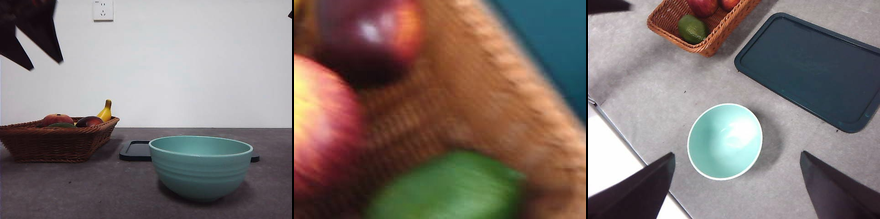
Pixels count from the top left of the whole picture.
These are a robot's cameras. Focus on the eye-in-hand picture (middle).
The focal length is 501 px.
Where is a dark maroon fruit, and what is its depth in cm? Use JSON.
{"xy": [367, 20], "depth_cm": 28.0}
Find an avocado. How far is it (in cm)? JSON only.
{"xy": [441, 212], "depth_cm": 24.4}
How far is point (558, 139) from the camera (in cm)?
26.3
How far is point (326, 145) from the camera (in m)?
0.255
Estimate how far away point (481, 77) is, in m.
0.292
